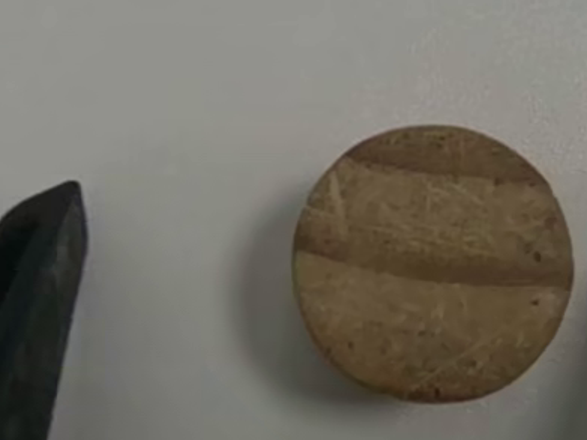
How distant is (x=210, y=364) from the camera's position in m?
0.13

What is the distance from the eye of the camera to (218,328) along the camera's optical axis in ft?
0.43

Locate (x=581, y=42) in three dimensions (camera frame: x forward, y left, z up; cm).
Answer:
(13.4, -4.0, 2.4)

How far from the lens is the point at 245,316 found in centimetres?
13.2

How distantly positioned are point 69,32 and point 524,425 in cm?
8.3

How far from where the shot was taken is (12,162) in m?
0.14

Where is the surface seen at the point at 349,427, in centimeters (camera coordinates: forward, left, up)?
(13.0, -0.7, -2.8)

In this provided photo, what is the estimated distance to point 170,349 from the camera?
0.433 feet

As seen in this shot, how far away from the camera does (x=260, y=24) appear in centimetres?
13.6

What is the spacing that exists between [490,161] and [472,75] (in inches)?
1.02

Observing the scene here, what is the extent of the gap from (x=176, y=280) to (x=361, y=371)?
0.03 meters

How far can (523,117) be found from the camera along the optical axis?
133mm

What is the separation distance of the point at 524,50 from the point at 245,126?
4.0 centimetres

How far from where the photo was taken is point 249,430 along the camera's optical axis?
13.1 cm

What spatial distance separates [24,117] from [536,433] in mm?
83

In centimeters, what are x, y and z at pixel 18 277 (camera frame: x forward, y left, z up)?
(10.1, 2.9, -0.6)

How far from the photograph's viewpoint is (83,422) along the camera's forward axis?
132 millimetres
